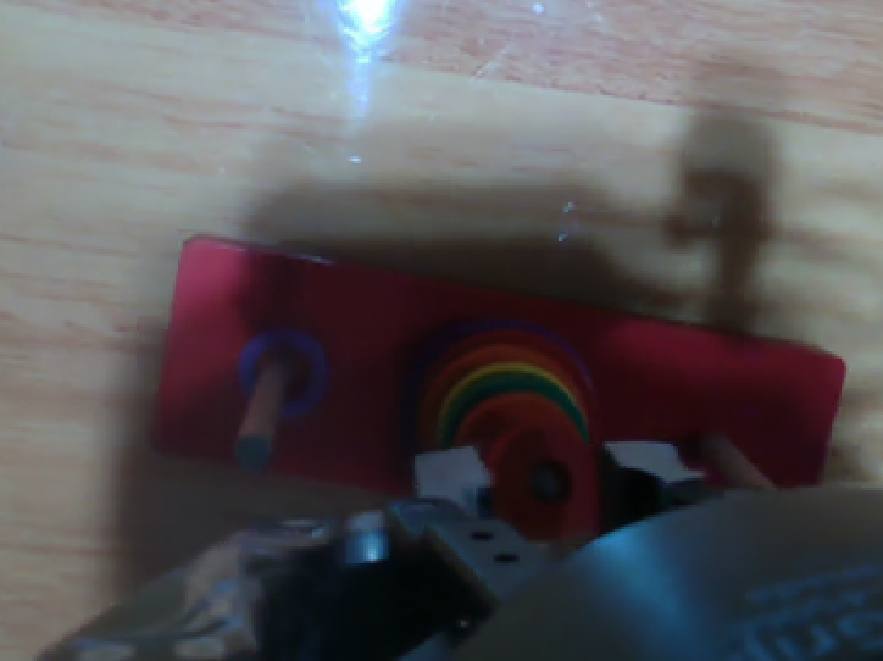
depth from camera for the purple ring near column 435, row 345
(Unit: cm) approx. 29.8 centimeters
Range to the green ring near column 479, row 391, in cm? approx. 26.3 centimeters
